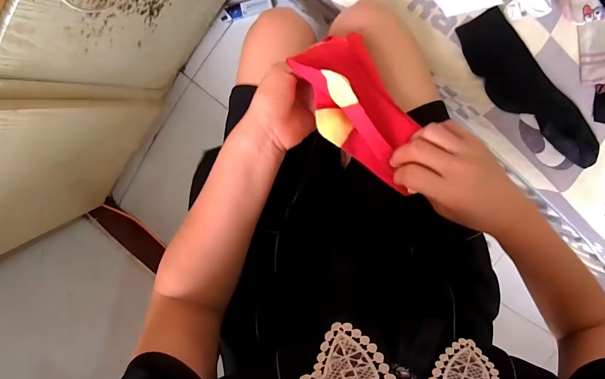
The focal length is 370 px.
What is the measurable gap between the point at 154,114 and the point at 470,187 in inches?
31.95

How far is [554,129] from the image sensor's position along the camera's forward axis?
0.445 metres

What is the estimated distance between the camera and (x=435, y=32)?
0.446 metres

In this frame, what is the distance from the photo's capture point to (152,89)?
2.591ft

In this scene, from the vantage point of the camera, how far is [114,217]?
3.234ft

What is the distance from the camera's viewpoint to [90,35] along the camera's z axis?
0.463 metres

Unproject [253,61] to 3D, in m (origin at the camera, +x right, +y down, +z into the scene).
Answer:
(-0.066, -0.163, 0.459)

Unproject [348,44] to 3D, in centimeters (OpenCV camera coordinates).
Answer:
(4.6, -14.9, 36.2)

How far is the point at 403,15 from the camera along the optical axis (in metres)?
0.447

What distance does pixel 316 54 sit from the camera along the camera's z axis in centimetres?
35.6

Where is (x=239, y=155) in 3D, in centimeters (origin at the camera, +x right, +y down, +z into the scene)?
(-6.1, -3.1, 35.5)

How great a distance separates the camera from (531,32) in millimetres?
420

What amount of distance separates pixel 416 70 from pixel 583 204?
1.246ft

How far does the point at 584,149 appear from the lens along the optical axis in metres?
0.439
